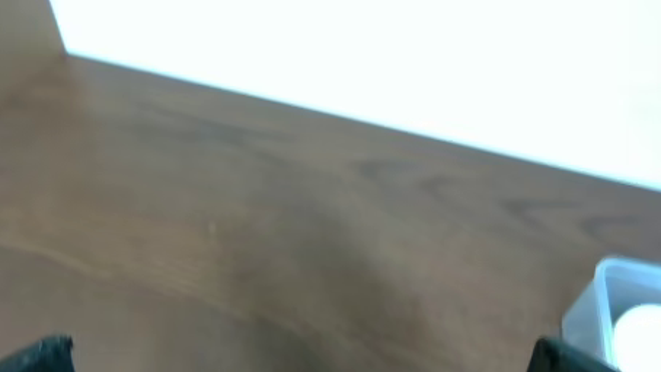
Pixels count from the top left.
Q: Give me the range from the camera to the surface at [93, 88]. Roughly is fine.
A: 27 inches
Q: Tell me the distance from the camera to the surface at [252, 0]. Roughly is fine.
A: 25 inches
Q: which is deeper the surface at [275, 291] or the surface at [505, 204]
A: the surface at [505, 204]
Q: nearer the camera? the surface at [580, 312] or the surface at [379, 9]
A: the surface at [580, 312]
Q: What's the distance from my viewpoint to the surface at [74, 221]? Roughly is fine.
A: 21 inches
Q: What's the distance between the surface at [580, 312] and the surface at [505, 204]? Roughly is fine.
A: 7 inches
